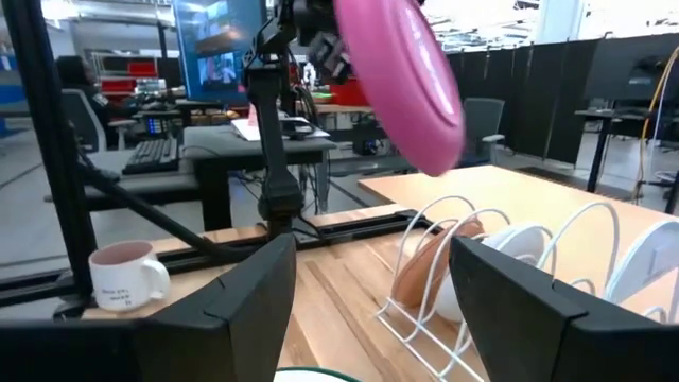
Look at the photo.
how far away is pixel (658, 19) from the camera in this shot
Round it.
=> 365 centimetres
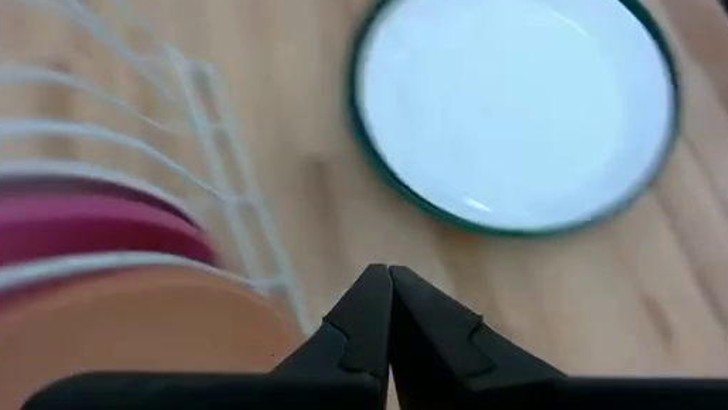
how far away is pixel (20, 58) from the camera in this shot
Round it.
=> 42 centimetres
